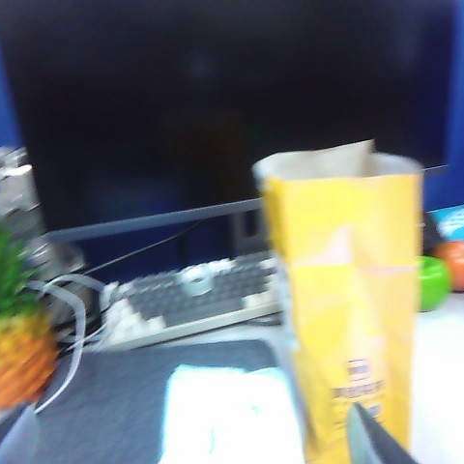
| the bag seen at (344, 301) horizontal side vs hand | right |
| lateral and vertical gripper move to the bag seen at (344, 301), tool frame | right: 97 mm, down: 137 mm |
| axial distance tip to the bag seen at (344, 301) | 216 mm |
